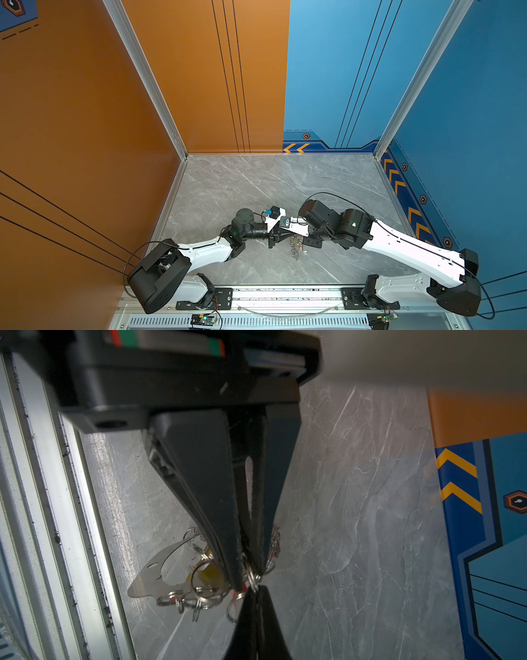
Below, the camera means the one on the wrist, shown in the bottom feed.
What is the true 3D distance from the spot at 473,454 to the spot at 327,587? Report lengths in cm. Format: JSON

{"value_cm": 46.6}

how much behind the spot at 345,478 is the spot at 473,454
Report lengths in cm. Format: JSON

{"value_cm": 7.0}

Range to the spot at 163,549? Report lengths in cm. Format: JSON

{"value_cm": 25.7}

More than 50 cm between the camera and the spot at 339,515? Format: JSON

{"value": false}

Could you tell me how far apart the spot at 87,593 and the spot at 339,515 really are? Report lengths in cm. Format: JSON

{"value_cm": 40.2}

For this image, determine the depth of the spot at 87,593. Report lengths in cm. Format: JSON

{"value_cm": 23.0}

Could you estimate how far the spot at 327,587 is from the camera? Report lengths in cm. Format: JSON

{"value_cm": 35.0}

